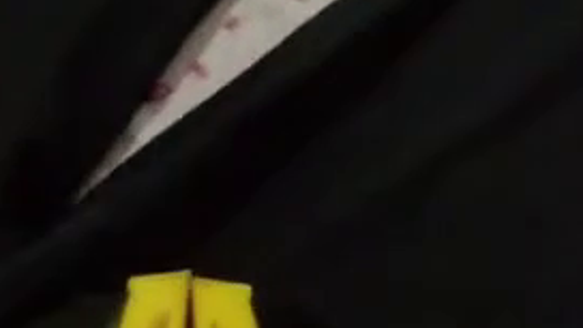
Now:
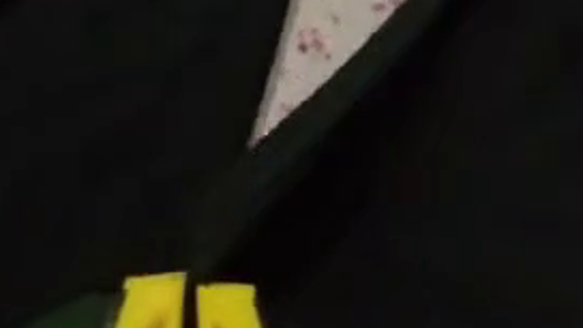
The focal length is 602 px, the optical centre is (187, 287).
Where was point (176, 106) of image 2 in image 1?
out of view
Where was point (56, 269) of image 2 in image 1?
out of view
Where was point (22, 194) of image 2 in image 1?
out of view
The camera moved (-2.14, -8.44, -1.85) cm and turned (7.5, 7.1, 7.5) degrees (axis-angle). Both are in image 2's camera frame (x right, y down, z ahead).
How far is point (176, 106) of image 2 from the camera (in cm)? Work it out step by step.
Same point in image 1: out of view, so can't triangulate
Estimated depth ~ 25.7 cm
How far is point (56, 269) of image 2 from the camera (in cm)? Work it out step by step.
Same point in image 1: out of view, so can't triangulate
Estimated depth ~ 23.4 cm
